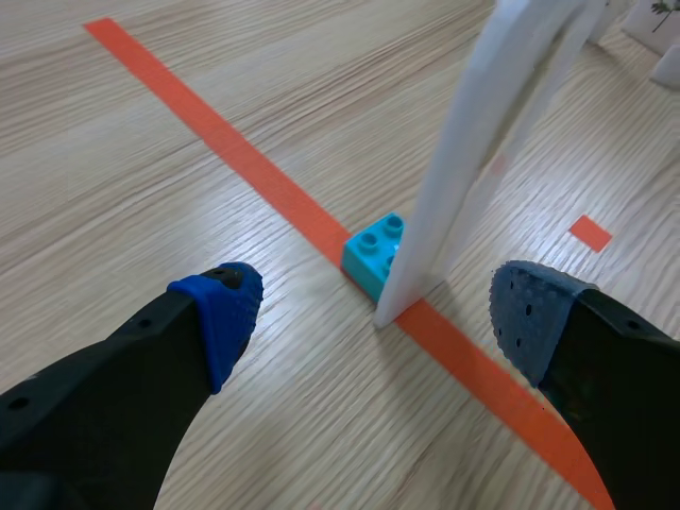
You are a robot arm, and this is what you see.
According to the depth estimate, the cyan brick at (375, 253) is seven inches from the camera.
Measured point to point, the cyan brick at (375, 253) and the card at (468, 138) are four inches apart.
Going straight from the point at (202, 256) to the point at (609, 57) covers fourteen inches.
